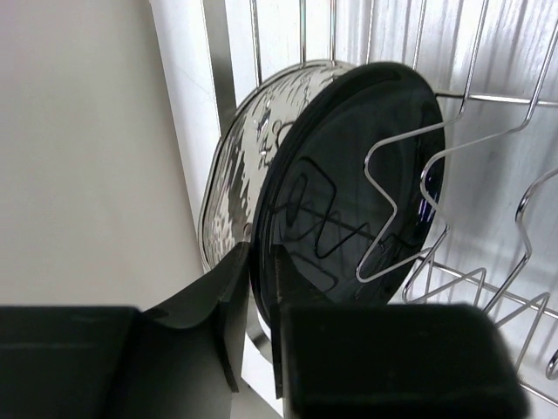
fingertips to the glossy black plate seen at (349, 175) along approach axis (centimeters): 3.9
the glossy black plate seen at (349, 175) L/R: right
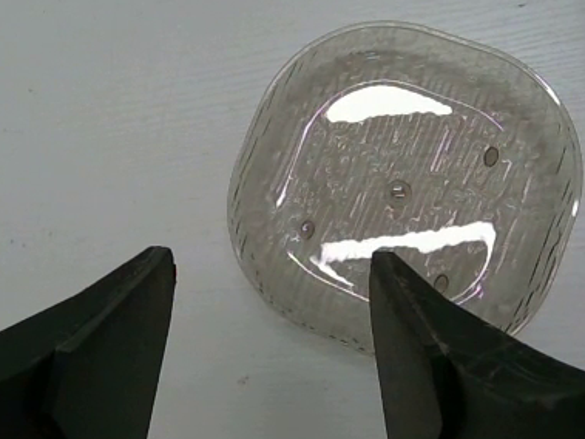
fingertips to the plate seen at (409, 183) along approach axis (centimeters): 10.1
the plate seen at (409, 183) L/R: right
